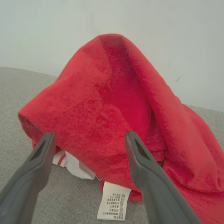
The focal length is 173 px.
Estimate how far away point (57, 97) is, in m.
0.127
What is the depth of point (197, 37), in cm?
41.0
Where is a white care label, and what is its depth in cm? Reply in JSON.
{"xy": [113, 200], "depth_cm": 15.7}
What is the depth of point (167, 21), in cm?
42.1
